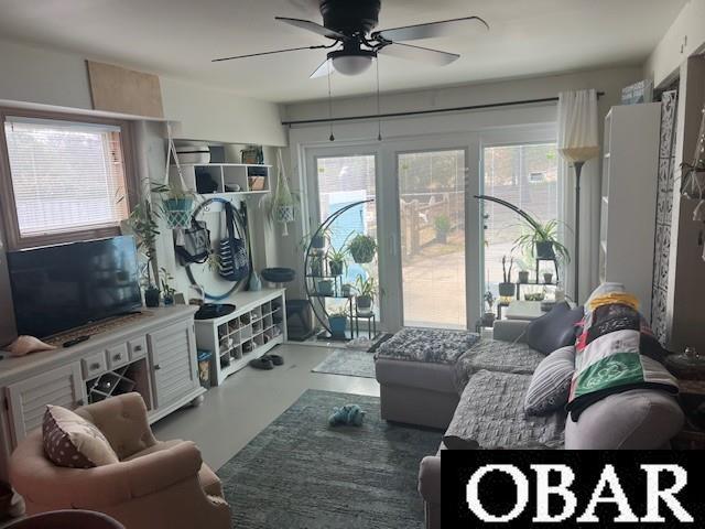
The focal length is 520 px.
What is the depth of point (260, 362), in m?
4.660
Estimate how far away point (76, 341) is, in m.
2.982
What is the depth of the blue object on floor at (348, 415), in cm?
346.5
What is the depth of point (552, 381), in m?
2.479
